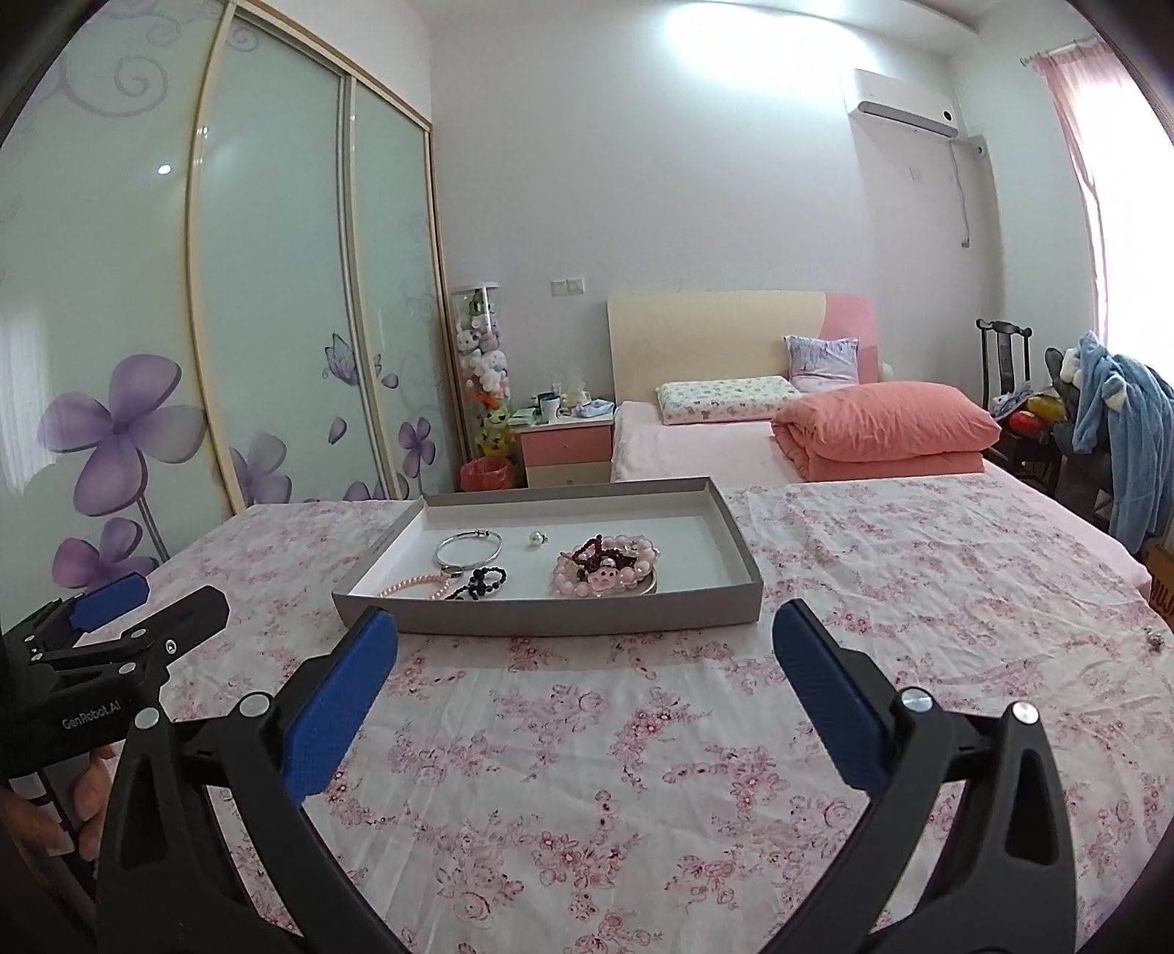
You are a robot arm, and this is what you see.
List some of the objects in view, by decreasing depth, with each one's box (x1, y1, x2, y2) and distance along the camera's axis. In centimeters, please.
1. red trash bin: [460, 457, 514, 492], 215.4 cm
2. pink nightstand: [512, 414, 613, 487], 214.7 cm
3. white purple pillow: [785, 335, 859, 393], 200.9 cm
4. white purple pillow: [657, 376, 801, 425], 184.7 cm
5. pink folded quilt: [773, 382, 1000, 481], 105.4 cm
6. pink bead bracelet: [377, 572, 460, 600], 37.6 cm
7. gray shallow box: [332, 478, 763, 636], 35.3 cm

